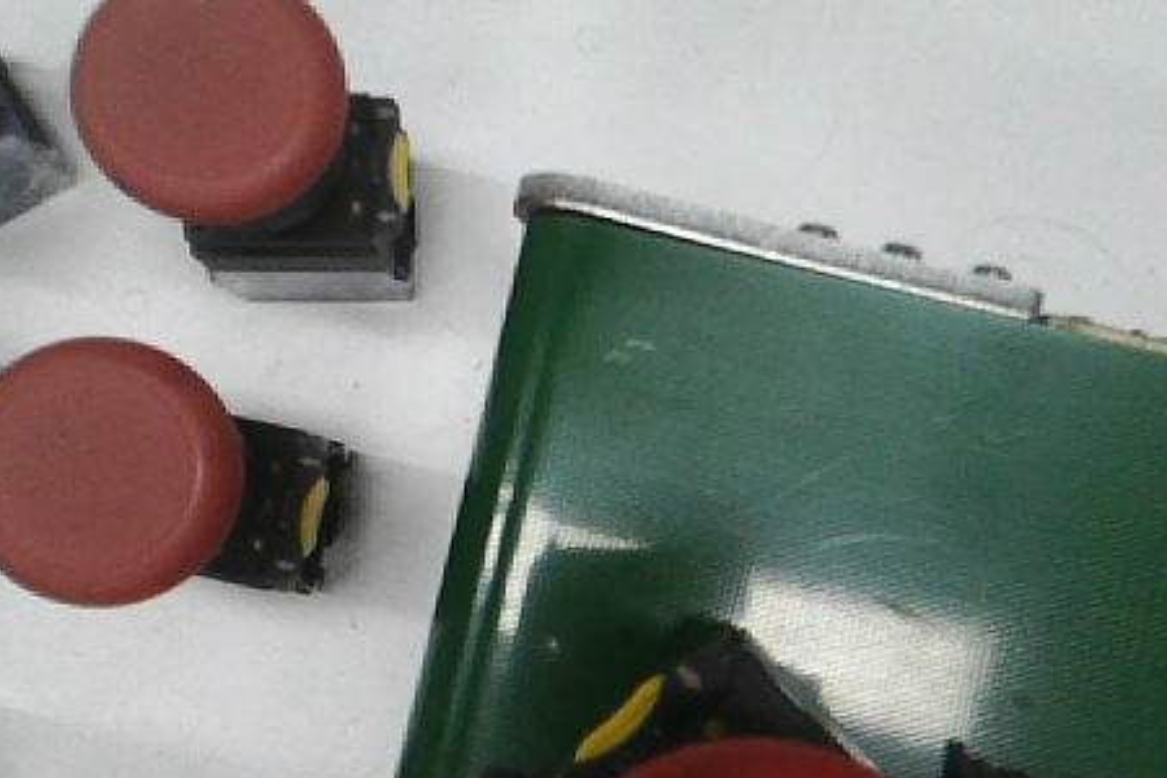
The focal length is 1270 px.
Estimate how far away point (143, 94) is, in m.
0.181
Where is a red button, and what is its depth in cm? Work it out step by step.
Position in the image: (97, 452)
Endpoints: (99, 338), (99, 602)
Apparent span = 602 - 338 = 264 px
Real span: about 3.7 cm
Depth = focal length * real span / apparent span = 1270 * 3.7 / 264 = 17.8 cm
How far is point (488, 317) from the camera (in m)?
0.257
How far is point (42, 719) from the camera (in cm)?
24.7
